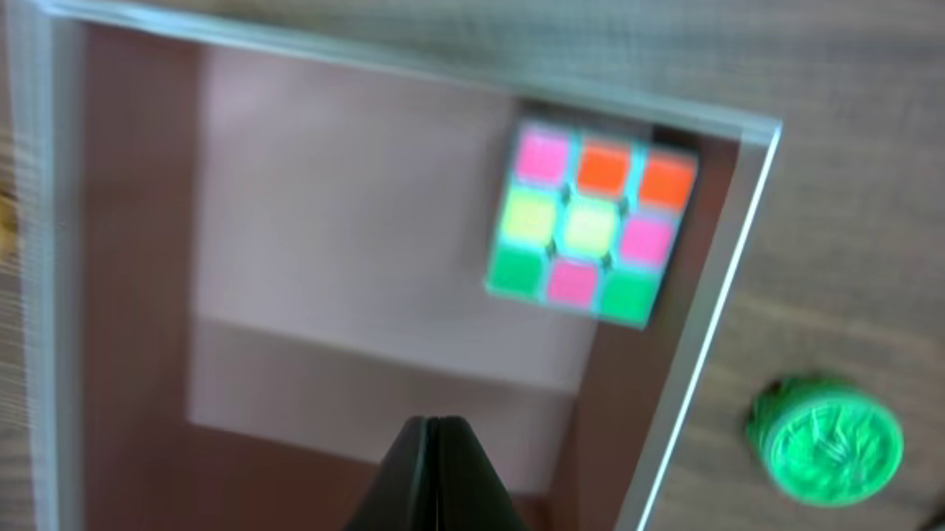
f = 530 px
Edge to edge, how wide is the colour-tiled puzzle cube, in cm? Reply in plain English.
It's about 5.5 cm across.
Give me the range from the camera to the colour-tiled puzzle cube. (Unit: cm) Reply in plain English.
Estimated at 16.5 cm.
